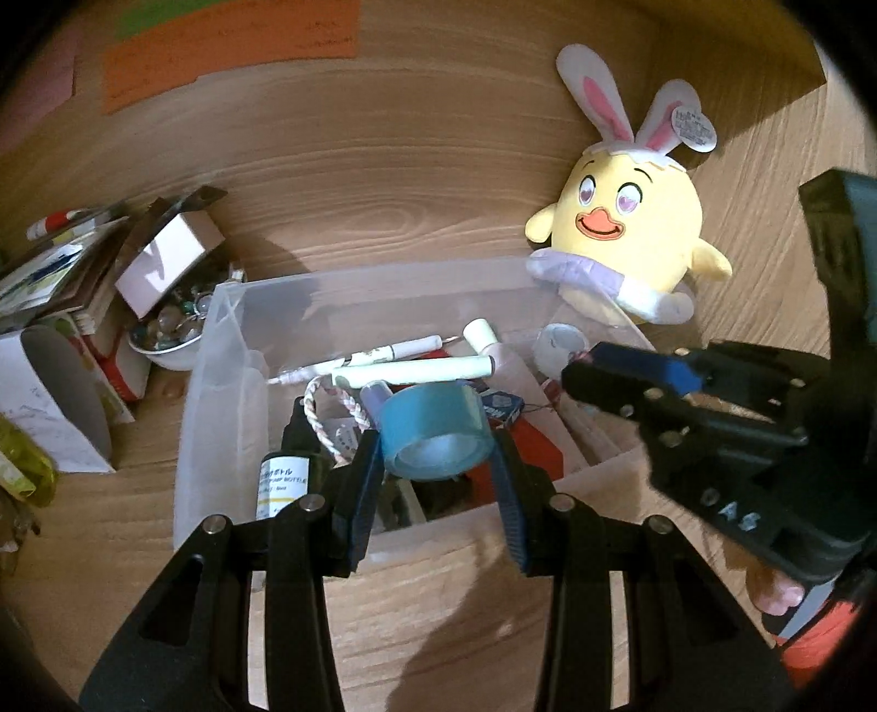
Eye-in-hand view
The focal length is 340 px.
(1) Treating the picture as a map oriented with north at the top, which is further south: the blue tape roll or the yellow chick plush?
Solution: the blue tape roll
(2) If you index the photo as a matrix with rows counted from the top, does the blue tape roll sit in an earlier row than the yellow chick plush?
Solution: no
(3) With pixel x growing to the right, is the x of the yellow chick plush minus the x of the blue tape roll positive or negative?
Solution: positive
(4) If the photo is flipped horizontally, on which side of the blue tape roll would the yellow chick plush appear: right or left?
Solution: left
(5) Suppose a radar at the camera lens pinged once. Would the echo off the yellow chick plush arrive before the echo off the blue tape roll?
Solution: no
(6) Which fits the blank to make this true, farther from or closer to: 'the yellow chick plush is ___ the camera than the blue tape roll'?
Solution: farther from
